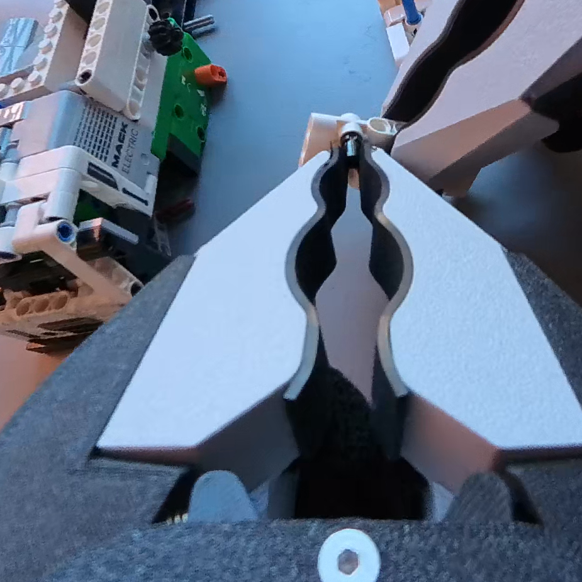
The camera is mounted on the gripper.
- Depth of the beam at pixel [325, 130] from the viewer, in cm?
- roughly 14.5 centimetres
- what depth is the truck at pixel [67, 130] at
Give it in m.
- roughly 0.167 metres
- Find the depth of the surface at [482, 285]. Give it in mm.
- roughly 87 millimetres
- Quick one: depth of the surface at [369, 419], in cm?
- roughly 15.7 centimetres
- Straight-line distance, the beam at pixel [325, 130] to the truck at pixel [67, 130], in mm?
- roughly 84 millimetres
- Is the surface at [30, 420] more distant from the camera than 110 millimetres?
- no
